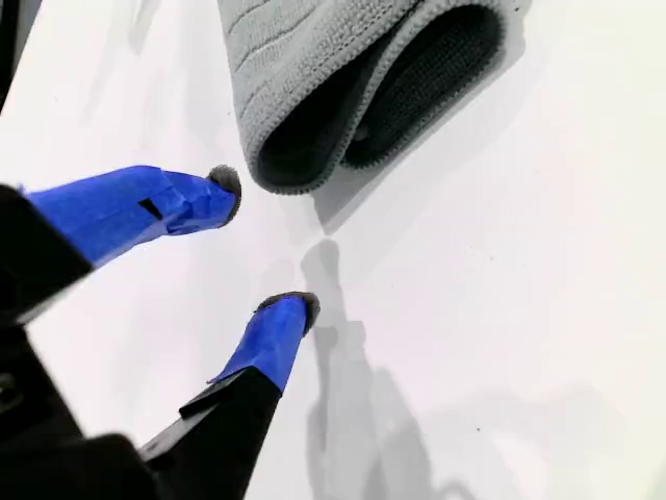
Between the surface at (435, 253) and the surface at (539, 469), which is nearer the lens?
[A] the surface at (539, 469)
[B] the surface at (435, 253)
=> A
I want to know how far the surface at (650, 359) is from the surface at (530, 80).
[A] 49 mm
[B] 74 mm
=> B
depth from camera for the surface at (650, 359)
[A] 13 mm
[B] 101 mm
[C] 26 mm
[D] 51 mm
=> B
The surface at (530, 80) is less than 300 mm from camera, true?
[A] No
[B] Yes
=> B
